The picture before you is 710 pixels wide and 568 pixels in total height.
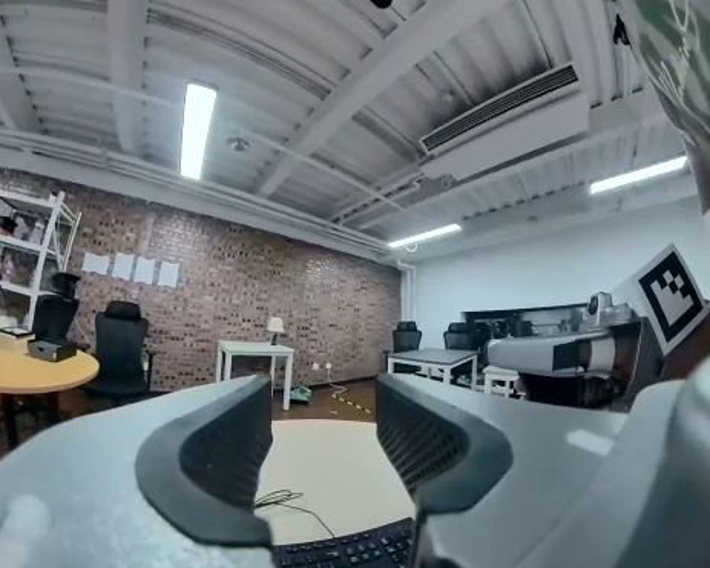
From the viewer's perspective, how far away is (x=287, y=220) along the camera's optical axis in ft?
10.554

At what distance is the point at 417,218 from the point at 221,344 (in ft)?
11.665

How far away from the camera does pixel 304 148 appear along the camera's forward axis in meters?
1.896

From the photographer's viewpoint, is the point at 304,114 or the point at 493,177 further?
the point at 493,177

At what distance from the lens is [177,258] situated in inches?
91.07

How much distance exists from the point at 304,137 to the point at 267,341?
262.8cm

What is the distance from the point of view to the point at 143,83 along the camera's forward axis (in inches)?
41.52

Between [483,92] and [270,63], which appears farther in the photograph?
[483,92]

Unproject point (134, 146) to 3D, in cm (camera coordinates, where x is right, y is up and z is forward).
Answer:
(-231.7, 144.9, 152.9)

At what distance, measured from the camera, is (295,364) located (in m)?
3.348

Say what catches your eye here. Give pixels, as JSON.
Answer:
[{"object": "keyboard", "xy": [342, 567]}]

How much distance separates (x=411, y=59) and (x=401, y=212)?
2.280 metres

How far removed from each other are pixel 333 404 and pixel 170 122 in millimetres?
3925

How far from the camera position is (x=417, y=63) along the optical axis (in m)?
1.295

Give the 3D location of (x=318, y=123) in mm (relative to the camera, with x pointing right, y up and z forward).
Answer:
(-273, 1327, 1632)

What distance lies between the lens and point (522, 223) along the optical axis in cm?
293.7

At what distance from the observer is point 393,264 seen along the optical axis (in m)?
4.907

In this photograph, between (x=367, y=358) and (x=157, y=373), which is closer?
(x=157, y=373)
